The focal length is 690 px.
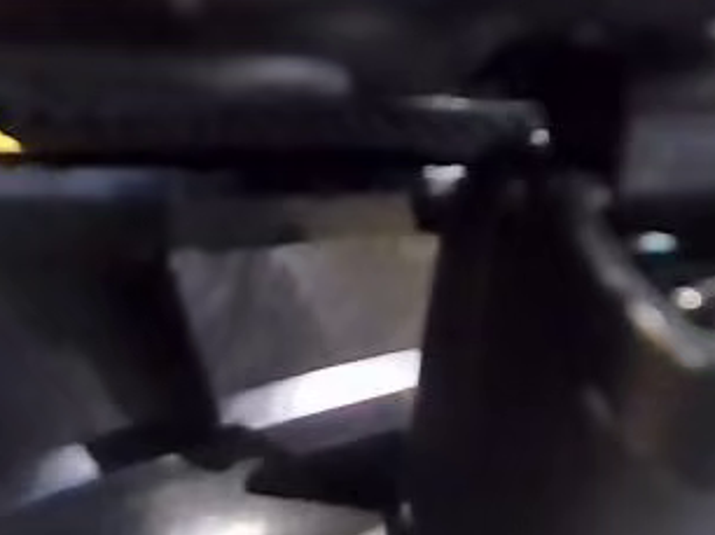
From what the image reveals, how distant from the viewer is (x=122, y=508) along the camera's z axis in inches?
3.52

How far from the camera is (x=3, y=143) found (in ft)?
0.219

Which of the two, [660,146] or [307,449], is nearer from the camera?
[660,146]

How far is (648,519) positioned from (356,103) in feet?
0.133

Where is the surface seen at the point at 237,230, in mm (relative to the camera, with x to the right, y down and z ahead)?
(-13, -4, 76)

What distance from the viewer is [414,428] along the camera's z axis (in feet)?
0.246

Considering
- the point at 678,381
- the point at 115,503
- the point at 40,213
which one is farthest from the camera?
the point at 115,503

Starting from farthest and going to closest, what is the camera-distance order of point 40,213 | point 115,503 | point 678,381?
point 115,503, point 40,213, point 678,381

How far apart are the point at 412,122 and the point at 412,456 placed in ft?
0.115

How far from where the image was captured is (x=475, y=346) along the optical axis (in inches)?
2.49

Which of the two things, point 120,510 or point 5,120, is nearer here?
point 5,120

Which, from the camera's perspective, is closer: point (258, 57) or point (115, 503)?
point (258, 57)

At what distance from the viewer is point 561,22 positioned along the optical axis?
5.4 cm

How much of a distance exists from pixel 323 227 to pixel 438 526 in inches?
1.33

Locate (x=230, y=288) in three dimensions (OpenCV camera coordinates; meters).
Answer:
(-0.016, 0.003, 0.085)

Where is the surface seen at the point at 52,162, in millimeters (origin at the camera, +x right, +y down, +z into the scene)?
(-31, -11, 67)

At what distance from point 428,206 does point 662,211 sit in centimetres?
2.4

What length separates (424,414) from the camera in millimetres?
72

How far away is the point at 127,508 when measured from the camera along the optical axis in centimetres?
9.0

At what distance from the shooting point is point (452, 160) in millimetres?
71

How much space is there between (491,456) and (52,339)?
1.98 inches

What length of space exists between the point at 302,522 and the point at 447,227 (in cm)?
5.2

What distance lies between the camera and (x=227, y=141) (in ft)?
0.222
